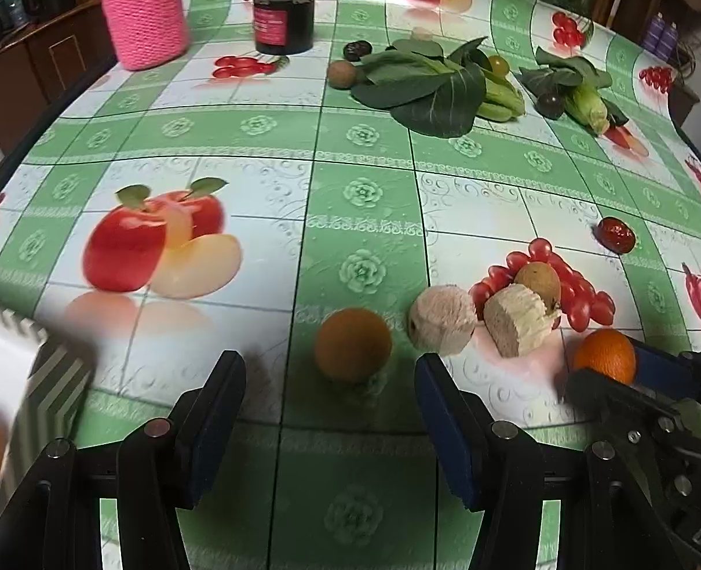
Operator: How far away from the viewer does the spot at pixel [303, 471] sit? Use m. Just the number.
Robot: 0.114
Operator: Give the 3D distance separating the spot at pixel [303, 471] and the spot at pixel [294, 498]. Use m. Just the number.
Robot: 0.011
Operator: Please verify whether the lens is less than 0.3 m from the spot at pixel [411, 237]. True or false?
Robot: True.
Operator: Between the spot at pixel [467, 207] and the spot at pixel [316, 532], which is nearer the lens?
Robot: spot at pixel [316, 532]
Operator: The spot at pixel [475, 416] and the spot at pixel [550, 133]: which one is nearer to the camera?
Robot: spot at pixel [475, 416]
